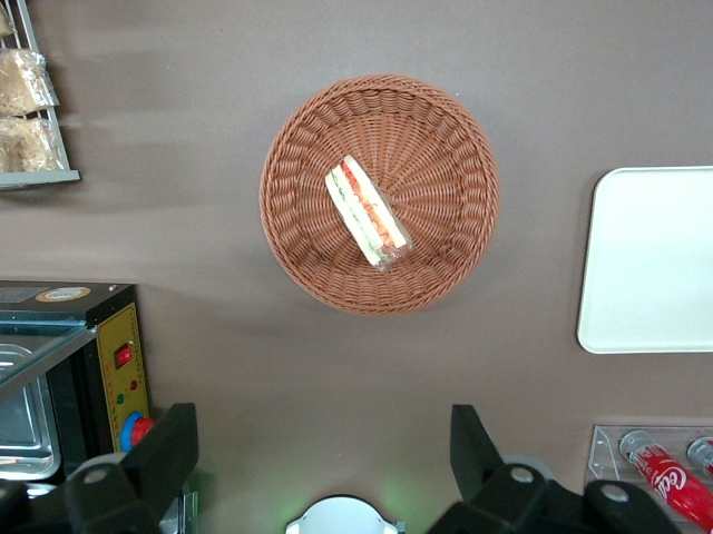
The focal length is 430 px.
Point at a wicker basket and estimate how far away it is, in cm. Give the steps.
Pixel: (446, 144)
Edge pixels: (260, 194), (498, 194)
Size in the image = 498 - 260 = 238 px
Real size ≈ 29.2 cm
Depth = focal length · real size / size in the image = 430 · 29.2 / 238 = 52.8 cm
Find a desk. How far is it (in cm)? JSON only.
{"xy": [335, 357], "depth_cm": 65.0}
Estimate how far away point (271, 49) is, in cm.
53.8
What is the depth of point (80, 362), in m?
0.520
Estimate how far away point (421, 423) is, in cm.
67.9
